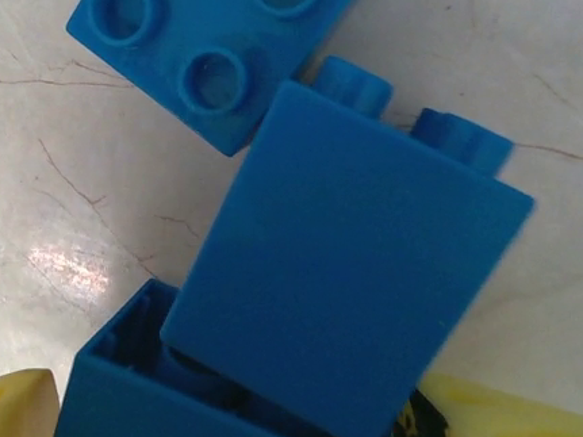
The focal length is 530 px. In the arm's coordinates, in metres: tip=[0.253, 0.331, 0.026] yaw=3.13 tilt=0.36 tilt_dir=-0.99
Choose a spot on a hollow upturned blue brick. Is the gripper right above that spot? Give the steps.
Hollow upturned blue brick: pixel (207, 426)
Where the gripper would land: (222, 397)
Offset right in the picture ≈ 0.002 m
Offset up in the picture ≈ 0.006 m (as if seen from straight overhead; perspective puts the point's pixel below the landing spot)
Picture right, in the arm's axes = (cos(yaw), sin(yaw)) = (cos(3.13), sin(3.13)) = (-1.000, 0.012)
Picture up, in the arm's axes = (-sin(yaw), cos(yaw)) = (-0.012, -1.000)
Move = offset right × picture right + offset up × picture up = 0.002 × (-1.000, 0.012) + 0.006 × (-0.012, -1.000) = (-0.002, -0.006) m
New position = tip + move = (0.253, 0.331) + (-0.002, -0.006) = (0.251, 0.325) m
Length of the move = √((-0.002)² + (-0.006)²) = 0.006 m
Lined up (within 0.02 m)? 0.006 < 0.02, so yes
